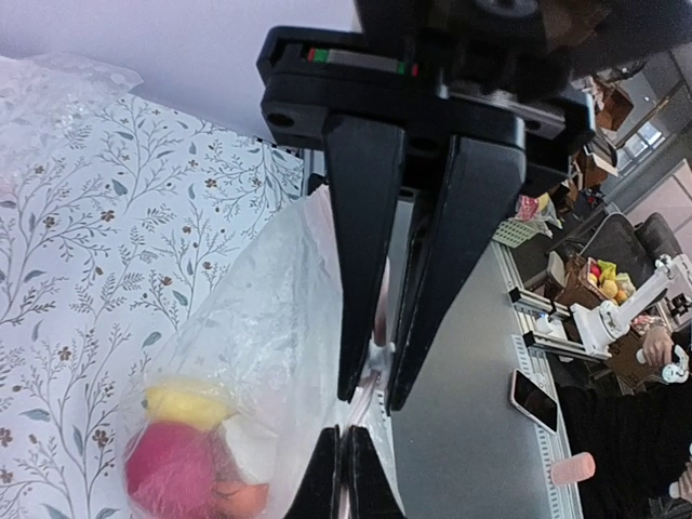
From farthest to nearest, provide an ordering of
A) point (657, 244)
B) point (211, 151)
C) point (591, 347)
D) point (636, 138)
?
point (636, 138) → point (657, 244) → point (591, 347) → point (211, 151)

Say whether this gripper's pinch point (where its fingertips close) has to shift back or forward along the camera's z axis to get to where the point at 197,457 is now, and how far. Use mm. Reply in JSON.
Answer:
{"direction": "forward", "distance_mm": 117}

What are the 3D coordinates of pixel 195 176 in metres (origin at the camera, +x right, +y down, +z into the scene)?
(-0.214, -0.112, 0.497)

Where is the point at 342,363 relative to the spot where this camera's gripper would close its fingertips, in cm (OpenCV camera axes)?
(0.0, -2.1, 0.6)

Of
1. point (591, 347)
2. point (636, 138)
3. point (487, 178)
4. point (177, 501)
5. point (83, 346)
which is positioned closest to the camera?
point (487, 178)

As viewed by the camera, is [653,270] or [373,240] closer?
[373,240]

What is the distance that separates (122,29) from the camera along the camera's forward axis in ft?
1.563

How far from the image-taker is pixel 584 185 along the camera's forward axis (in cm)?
398.4

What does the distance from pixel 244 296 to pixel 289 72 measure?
36.8 centimetres

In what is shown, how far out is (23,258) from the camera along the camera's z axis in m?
0.296

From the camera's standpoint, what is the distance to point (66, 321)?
0.295 metres

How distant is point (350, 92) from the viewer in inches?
3.37

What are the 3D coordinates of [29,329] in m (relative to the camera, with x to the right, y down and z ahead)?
(-0.308, 0.074, 0.267)

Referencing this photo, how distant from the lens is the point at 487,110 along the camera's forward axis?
0.083 meters

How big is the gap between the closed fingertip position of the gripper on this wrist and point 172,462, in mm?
172

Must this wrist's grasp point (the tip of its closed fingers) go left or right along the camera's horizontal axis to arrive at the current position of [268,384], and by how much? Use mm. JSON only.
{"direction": "left", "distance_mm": 78}

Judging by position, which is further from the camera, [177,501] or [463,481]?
[463,481]

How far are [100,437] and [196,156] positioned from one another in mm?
411

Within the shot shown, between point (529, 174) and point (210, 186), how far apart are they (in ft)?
1.544

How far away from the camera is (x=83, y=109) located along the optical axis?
0.442 meters

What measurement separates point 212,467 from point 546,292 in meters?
1.402

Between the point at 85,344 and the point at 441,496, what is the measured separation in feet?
1.475

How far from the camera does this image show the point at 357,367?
0.326 ft

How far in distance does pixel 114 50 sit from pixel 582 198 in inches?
203.01

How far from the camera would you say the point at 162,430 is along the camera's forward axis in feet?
0.701

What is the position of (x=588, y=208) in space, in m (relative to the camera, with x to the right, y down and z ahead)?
(3.247, -0.610, 4.102)

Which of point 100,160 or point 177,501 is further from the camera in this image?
point 100,160
